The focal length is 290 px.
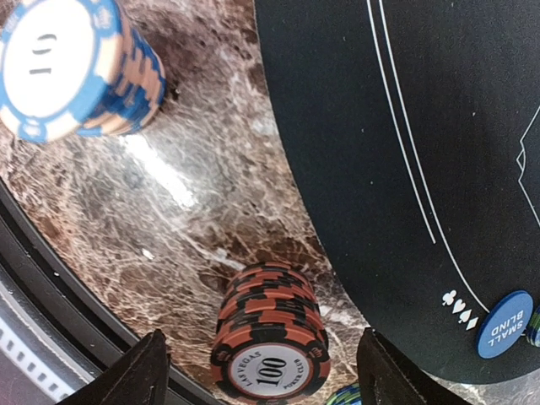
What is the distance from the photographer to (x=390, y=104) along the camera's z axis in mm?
100

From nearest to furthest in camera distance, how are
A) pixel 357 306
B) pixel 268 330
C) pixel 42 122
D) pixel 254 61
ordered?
1. pixel 42 122
2. pixel 268 330
3. pixel 254 61
4. pixel 357 306

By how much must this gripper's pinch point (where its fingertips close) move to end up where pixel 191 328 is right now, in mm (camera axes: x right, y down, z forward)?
(-34, 7, 32)

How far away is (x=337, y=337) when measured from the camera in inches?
4.98

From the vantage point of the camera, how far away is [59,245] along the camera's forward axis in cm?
11.7

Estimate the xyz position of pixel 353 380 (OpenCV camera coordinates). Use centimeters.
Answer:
(5.1, 9.8, 13.4)

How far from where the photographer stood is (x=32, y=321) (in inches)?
5.00

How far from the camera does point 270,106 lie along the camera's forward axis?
10.3 cm

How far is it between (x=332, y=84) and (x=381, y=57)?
0.078 feet

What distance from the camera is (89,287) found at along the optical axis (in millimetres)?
122

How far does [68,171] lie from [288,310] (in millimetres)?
108

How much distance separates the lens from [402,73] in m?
0.10

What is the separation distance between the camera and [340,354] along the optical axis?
0.424 ft

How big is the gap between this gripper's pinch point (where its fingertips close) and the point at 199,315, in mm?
42

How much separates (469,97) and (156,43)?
13.3 cm

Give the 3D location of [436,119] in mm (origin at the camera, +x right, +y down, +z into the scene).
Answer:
(71, -34, 100)

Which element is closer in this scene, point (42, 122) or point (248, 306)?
point (42, 122)

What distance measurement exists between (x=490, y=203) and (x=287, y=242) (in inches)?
3.95

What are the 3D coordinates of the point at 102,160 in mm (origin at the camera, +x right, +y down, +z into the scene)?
(-67, -18, 107)

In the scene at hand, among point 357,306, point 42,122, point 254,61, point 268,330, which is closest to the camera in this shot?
point 42,122

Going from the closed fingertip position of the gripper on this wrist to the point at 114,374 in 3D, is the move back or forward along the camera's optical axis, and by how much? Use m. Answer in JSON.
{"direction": "back", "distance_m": 0.032}

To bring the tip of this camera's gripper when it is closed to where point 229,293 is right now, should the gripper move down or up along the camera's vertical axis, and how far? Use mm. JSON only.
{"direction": "up", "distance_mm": 17}

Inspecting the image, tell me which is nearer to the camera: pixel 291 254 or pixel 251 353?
pixel 251 353

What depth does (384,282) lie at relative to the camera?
0.384 ft

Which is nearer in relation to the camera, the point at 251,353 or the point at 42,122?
the point at 42,122

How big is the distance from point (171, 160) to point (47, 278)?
0.10 metres

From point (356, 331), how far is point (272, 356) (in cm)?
6.5
